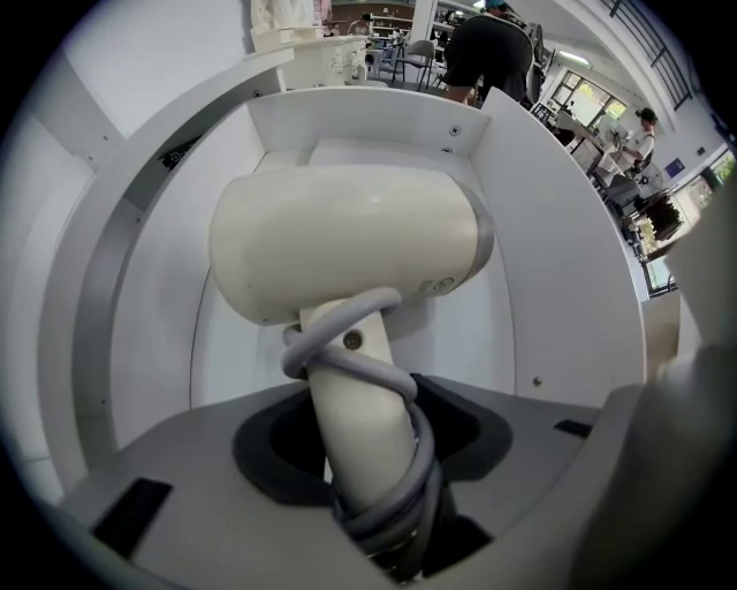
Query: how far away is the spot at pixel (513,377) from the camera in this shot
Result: Approximately 0.122 m
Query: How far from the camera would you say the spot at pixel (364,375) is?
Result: Approximately 0.060 m
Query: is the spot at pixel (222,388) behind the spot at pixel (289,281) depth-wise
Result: Yes
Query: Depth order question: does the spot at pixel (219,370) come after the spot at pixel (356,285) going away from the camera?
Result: Yes
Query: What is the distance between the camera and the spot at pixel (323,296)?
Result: Approximately 0.069 m
